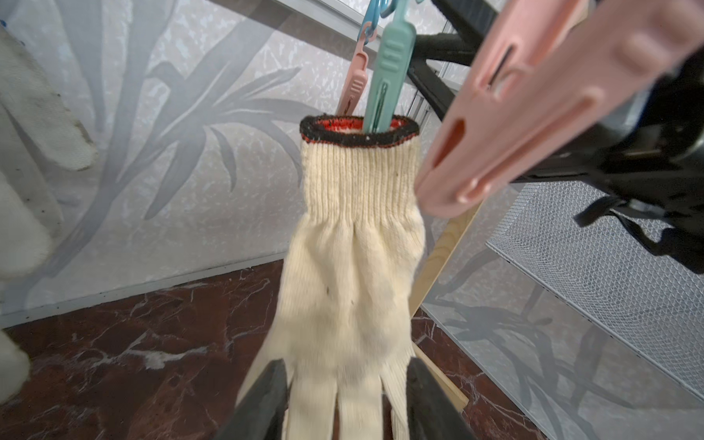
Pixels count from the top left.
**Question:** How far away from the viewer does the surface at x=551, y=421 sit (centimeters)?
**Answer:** About 47.7 cm.

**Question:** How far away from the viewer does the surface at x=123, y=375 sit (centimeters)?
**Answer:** About 27.9 cm.

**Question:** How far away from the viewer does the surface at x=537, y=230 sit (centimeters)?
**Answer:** About 45.6 cm.

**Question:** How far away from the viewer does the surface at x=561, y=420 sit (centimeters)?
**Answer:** About 46.7 cm.

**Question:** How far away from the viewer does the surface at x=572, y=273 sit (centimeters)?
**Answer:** About 43.0 cm.

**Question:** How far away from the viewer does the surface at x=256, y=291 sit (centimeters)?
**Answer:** About 42.9 cm.

